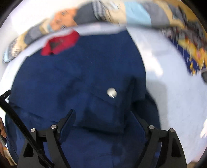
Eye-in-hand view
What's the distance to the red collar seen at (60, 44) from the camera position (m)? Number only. 0.247
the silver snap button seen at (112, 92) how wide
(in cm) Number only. 1.5
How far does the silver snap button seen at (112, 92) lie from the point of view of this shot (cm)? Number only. 13.7
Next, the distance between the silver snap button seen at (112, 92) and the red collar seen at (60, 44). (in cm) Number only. 27.8
